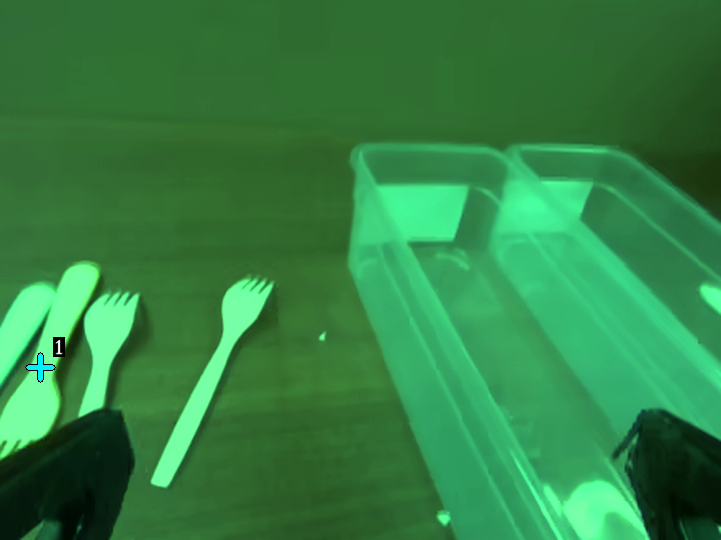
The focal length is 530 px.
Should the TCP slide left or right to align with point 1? left
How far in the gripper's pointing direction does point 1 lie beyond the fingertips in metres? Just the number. 0.167
